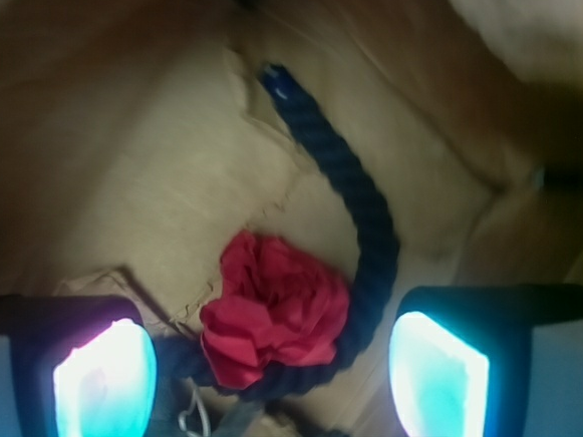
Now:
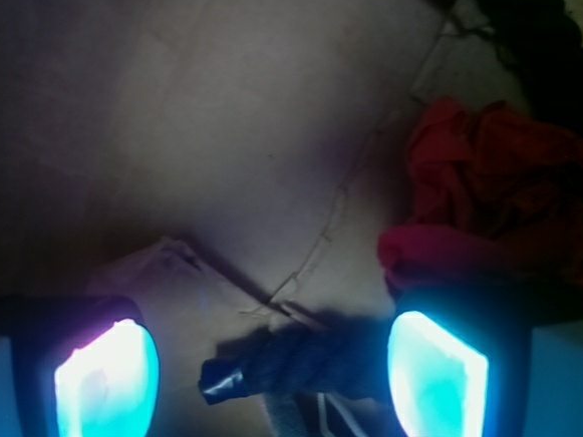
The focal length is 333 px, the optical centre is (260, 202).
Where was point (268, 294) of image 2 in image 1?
[169, 315]
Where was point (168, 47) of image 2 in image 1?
[133, 160]
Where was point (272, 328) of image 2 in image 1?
[164, 336]
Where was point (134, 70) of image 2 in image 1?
[112, 170]
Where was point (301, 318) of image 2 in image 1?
[186, 334]
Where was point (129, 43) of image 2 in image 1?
[112, 155]
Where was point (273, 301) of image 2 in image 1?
[171, 320]
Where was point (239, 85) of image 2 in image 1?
[170, 186]
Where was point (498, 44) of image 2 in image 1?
[327, 181]
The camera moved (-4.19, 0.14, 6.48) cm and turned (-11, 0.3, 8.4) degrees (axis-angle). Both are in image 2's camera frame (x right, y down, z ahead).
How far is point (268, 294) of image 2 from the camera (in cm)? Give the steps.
In image 1: (169, 315)
Lens distortion: small
With the camera's turn undone = (169, 315) rotated by (11, -0.3, -8.4) degrees = (184, 259)
Shift in x = 184 - 268 = -84 px
Pixels from centre = 184 - 260 = -76 px
Depth = (focal length * move right - pixels from centre * move ahead) / shift = (333 * (-4.19) - (-76) * 6.48) / (-84) = (-1395.27 - (-492.48)) / (-84) = -902.79 / (-84) = 10.7 cm
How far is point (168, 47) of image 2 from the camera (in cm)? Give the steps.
In image 1: (133, 160)
Lens distortion: small
With the camera's turn undone = (133, 160) rotated by (11, -0.3, -8.4) degrees = (116, 113)
Shift in y = 113 - 47 = 66 px
Pixels from centre = 113 - 202 = -89 px
Depth = (focal length * move down - pixels from centre * move ahead) / shift = (333 * 0.14 - (-89) * 6.48) / 66 = (46.62 - (-576.72)) / 66 = 623.34 / 66 = 9.4 cm
